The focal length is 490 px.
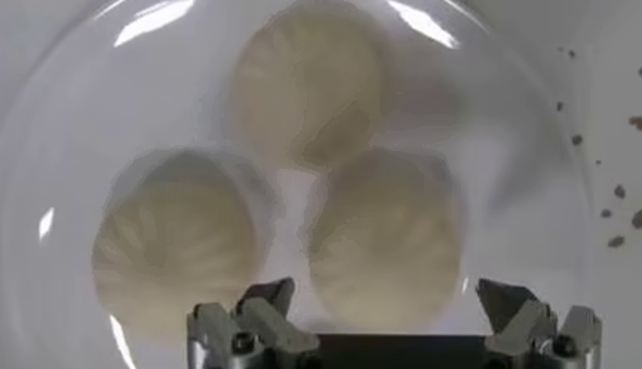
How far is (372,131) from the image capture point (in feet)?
0.879

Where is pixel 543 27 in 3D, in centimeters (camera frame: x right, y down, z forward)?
(12.8, -9.0, 26.6)

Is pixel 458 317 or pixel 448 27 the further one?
pixel 458 317

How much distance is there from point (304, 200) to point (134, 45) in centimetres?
12.1

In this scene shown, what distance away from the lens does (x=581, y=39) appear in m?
0.266

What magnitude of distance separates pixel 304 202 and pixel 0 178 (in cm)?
15.6

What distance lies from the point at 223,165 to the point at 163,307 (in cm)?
8.0

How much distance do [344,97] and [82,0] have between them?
15.4 centimetres

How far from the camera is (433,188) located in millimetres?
270

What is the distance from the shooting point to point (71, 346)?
0.921 ft

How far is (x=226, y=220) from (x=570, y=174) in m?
0.192

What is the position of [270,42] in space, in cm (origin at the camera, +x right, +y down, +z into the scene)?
(-2.7, -7.6, 26.2)

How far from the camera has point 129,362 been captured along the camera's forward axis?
0.283 m

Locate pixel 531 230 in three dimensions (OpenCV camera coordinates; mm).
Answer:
(121, 26, 269)

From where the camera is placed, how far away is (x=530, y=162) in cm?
26.4

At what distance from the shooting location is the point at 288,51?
0.263m

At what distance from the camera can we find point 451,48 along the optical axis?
0.255 m

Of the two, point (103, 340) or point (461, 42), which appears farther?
point (103, 340)

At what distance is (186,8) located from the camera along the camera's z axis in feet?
0.841

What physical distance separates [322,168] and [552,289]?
0.150m
